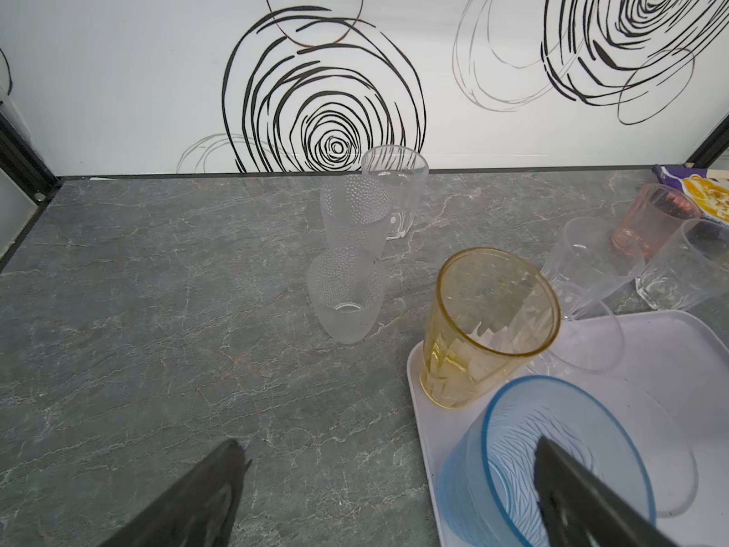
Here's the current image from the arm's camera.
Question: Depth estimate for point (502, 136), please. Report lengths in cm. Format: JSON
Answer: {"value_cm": 53.8}

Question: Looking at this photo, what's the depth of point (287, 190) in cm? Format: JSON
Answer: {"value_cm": 47.9}

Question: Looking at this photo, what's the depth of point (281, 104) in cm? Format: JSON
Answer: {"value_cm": 47.6}

